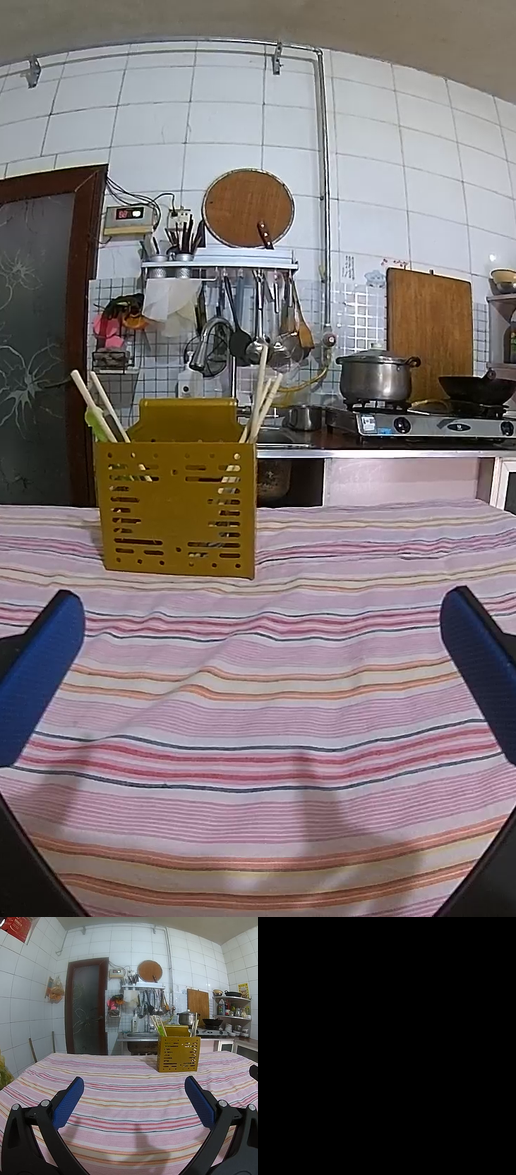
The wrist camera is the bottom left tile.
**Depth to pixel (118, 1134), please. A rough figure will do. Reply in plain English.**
Pixel (118, 1134) sits about 17 centimeters away.

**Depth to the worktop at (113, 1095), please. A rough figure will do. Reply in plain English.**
The worktop at (113, 1095) sits about 29 centimeters away.

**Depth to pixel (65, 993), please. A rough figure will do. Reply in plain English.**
Pixel (65, 993) sits about 155 centimeters away.

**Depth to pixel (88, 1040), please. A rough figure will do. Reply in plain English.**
Pixel (88, 1040) sits about 174 centimeters away.

